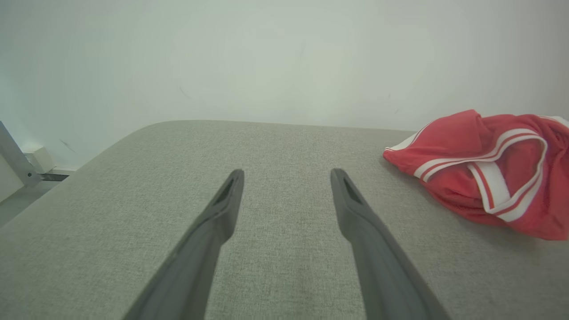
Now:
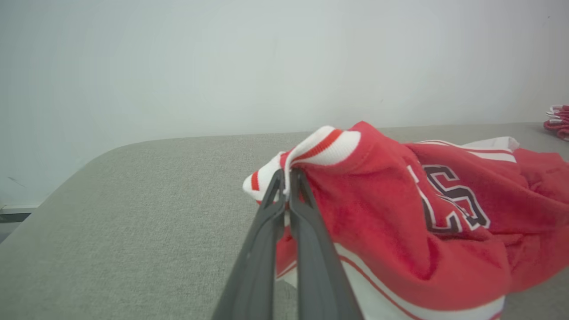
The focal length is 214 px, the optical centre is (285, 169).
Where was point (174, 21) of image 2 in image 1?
[219, 21]
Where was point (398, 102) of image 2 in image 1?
[416, 109]
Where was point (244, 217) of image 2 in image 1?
[258, 177]
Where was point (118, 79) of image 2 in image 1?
[167, 67]
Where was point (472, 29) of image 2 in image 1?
[494, 45]
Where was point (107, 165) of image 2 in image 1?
[152, 133]
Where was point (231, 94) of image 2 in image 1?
[260, 88]
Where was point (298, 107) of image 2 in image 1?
[319, 105]
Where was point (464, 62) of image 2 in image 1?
[484, 77]
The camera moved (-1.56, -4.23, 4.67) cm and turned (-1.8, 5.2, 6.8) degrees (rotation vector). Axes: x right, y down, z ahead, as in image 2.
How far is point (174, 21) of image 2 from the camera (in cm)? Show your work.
Same point in image 1: (219, 21)
Lens distortion: small
With the camera's turn undone = (219, 21) rotated by (1.8, -5.2, -6.8) degrees = (176, 16)
Disparity in y = 16 - 21 = -5 px, too small to triangulate
Depth: about 42.2 cm
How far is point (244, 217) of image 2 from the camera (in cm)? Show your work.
Same point in image 1: (258, 177)
Lens distortion: small
With the camera's turn undone = (258, 177) rotated by (1.8, -5.2, -6.8) degrees = (239, 175)
Disparity in y = 175 - 217 = -42 px
Pixels from centre = 175 - 169 = 6 px
Depth = (focal length * move down - pixels from centre * move ahead) / disparity = (214 * (-4.23) - 6 * 4.67) / (-42) = (-905.22 - 28.02) / (-42) = -933.24 / (-42) = 22.2 cm
